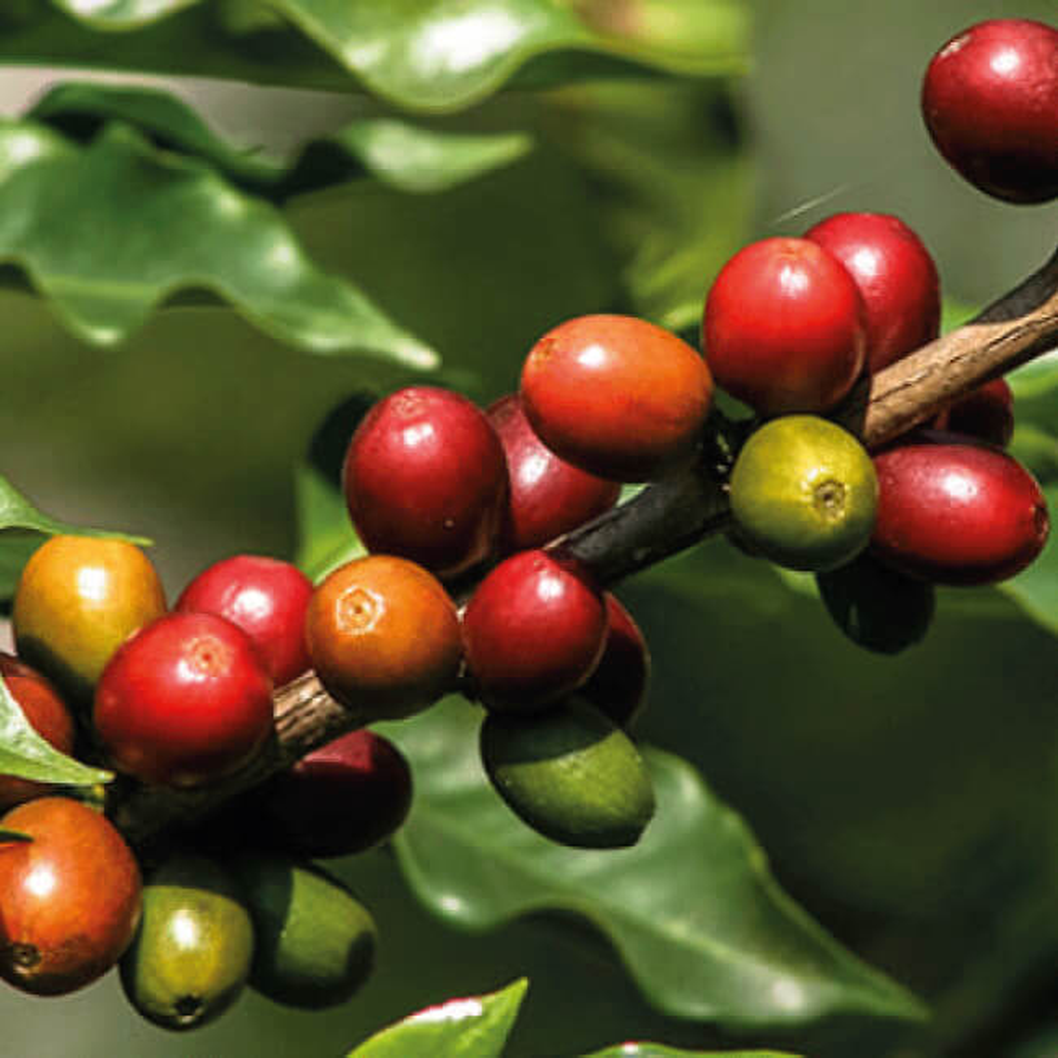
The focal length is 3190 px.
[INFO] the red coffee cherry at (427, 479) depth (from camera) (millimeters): 251
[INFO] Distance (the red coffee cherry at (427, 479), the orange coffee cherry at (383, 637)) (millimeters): 14
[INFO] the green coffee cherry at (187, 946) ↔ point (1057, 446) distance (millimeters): 136
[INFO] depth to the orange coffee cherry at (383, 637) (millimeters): 245
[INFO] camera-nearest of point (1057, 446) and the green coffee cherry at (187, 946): green coffee cherry at (187, 946)
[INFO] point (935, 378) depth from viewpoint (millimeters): 243
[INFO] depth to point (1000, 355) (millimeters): 239
